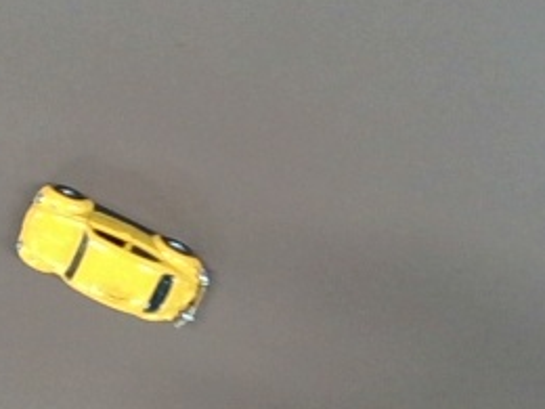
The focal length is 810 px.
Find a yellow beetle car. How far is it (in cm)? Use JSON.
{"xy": [141, 271], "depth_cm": 43.9}
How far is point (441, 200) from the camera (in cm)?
44.4
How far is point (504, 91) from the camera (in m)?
0.42
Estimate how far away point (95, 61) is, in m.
0.43
